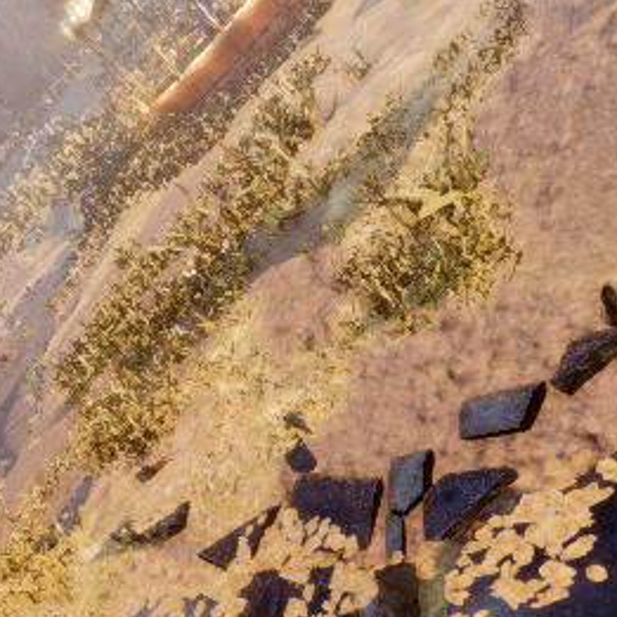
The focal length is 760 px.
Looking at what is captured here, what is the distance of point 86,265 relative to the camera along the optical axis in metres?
25.1

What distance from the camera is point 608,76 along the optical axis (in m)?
7.74

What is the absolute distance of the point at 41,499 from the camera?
1093 cm

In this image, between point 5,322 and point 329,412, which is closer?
point 329,412

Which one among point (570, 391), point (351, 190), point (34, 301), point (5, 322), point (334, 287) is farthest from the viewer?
point (5, 322)

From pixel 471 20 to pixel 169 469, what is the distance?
7876mm

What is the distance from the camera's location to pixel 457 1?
13.5m

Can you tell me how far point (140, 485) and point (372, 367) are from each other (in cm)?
327

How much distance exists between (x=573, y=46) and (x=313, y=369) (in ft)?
13.8

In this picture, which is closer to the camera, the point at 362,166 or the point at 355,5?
the point at 362,166

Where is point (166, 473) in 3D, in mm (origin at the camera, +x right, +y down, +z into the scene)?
(-1629, 1903, 8340)

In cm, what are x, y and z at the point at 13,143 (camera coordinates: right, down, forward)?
(-2926, -1565, 7670)

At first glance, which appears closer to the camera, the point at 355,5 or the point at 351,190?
the point at 351,190

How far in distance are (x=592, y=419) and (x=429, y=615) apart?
165 centimetres

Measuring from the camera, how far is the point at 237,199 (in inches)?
546

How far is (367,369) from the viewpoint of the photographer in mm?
7485

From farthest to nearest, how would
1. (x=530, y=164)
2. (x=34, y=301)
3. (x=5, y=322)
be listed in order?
(x=5, y=322) → (x=34, y=301) → (x=530, y=164)

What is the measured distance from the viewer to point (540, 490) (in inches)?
190

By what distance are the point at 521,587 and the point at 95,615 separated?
5384mm

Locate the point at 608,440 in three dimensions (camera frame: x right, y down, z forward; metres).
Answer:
(1.85, 0.85, 4.76)

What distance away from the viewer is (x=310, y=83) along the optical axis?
17.3 metres

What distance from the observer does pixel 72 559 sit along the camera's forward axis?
8627 millimetres

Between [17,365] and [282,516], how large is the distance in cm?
2031
